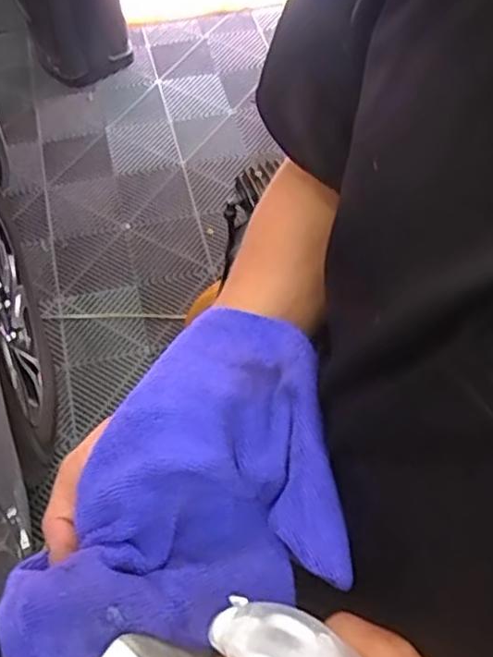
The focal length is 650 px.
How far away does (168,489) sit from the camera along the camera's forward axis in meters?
0.34

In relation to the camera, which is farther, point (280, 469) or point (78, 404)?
point (78, 404)

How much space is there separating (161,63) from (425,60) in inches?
72.75

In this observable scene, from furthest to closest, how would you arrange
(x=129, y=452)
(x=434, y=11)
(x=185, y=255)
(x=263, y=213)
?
(x=185, y=255), (x=263, y=213), (x=129, y=452), (x=434, y=11)

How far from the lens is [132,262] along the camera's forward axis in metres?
1.58

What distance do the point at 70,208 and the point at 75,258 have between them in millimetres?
154

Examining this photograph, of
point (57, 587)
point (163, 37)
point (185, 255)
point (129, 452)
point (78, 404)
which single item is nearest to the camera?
point (57, 587)

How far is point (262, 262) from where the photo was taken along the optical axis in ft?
1.39

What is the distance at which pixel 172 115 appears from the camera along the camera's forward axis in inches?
72.05

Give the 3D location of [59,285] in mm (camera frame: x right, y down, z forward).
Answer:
(-445, -101, 1531)

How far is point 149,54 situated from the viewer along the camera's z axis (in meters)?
1.90

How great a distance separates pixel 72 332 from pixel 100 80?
82.2 cm

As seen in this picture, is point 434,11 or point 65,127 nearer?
point 434,11

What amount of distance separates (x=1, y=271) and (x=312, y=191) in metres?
0.98

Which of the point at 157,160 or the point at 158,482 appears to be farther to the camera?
the point at 157,160

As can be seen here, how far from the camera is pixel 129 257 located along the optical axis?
159.2 centimetres

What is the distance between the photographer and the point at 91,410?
55.03 inches

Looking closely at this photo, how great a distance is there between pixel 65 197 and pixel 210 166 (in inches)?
15.47

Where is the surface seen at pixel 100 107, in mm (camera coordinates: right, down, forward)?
(-412, -622, 1810)

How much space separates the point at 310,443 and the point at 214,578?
86 mm

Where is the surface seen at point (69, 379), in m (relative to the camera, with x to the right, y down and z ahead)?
(-0.392, 0.113, 1.432)

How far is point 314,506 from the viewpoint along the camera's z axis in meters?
0.35

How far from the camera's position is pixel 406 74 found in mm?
232
